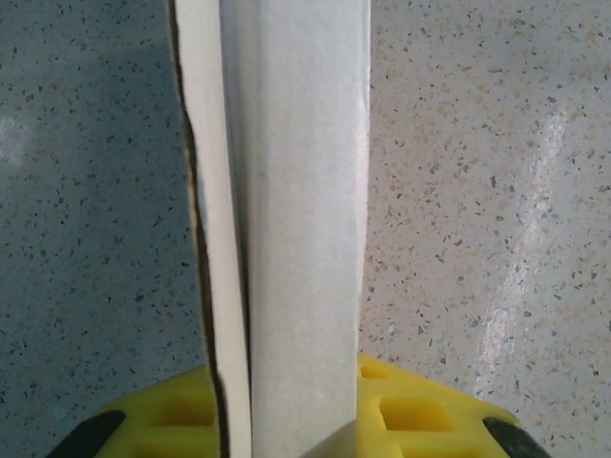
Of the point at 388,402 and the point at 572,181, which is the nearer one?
the point at 388,402

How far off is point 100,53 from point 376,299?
0.633 feet

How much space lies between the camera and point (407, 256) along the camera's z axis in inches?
7.72

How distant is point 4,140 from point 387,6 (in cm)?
21.4

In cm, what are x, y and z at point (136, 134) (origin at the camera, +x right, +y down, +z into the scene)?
(-8.8, -4.9, 20.7)

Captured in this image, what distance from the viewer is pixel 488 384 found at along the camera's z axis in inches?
7.54

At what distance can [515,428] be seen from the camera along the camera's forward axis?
6.1cm

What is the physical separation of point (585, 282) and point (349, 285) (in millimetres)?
181

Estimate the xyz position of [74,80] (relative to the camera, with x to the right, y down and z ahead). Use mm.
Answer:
(-123, -79, 210)

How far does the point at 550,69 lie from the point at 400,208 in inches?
3.91

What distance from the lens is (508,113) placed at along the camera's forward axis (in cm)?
19.6

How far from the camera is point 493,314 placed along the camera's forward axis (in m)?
0.19

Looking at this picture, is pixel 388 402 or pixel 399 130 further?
pixel 399 130

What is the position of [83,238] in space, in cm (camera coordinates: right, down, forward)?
(-11.6, 0.5, 20.6)

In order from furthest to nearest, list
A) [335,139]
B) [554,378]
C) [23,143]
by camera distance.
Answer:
[23,143] → [554,378] → [335,139]

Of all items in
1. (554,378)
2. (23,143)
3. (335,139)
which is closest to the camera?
(335,139)

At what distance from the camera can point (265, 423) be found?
63 mm

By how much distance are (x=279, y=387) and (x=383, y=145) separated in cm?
15.8

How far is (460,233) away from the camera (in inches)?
7.68

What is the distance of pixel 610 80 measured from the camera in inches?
7.61

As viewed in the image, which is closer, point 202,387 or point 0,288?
point 202,387

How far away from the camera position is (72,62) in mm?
211

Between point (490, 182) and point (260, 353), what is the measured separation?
0.557ft
